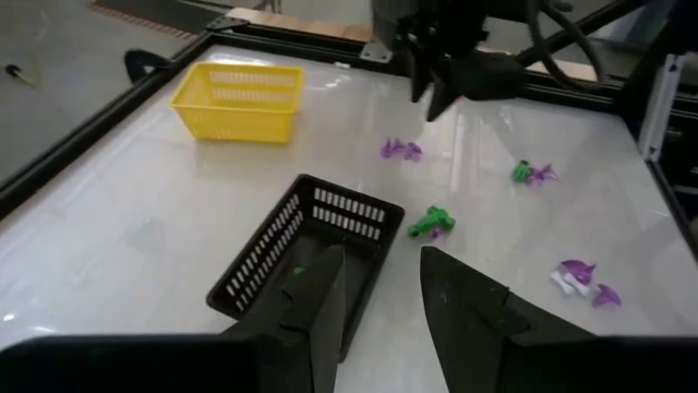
Please determine the vector pointing from the gripper's fingertips to the small purple trinket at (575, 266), with components in centimeters along the camera axes (x right, y up, z backward). (21.7, -4.9, -24.6)
